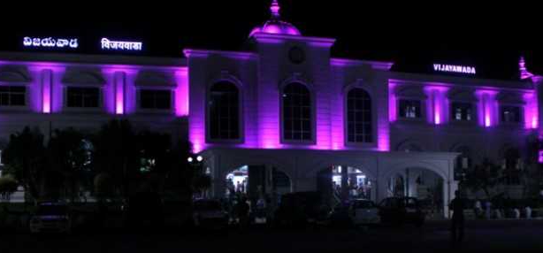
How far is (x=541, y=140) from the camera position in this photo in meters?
60.7

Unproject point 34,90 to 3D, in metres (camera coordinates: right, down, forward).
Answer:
(-15.42, -2.33, 50.97)

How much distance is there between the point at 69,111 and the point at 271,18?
1536cm

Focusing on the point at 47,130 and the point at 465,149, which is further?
the point at 465,149

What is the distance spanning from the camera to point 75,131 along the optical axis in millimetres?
45922

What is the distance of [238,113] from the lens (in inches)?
2082

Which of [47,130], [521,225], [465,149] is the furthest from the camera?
[465,149]

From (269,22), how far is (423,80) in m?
12.9

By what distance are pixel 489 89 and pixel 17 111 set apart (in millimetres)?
35141

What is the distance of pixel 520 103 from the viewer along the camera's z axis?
62934 millimetres

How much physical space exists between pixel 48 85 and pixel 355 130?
20901 mm

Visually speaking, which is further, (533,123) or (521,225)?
(533,123)

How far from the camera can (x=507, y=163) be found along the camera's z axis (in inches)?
2371

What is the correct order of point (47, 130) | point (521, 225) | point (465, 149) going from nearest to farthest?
point (521, 225) < point (47, 130) < point (465, 149)

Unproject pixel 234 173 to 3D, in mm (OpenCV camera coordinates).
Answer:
(-2476, 3191, 53185)

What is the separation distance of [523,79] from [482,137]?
7088 mm

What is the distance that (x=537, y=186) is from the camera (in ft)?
194

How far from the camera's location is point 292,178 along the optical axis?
4826 centimetres

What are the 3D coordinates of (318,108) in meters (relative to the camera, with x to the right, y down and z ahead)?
(3.20, -1.23, 53.51)

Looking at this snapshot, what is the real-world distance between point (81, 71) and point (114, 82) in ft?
7.41

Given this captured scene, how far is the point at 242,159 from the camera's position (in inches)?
1852

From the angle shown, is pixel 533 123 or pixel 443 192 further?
pixel 533 123

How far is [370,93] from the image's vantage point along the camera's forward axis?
55660 millimetres
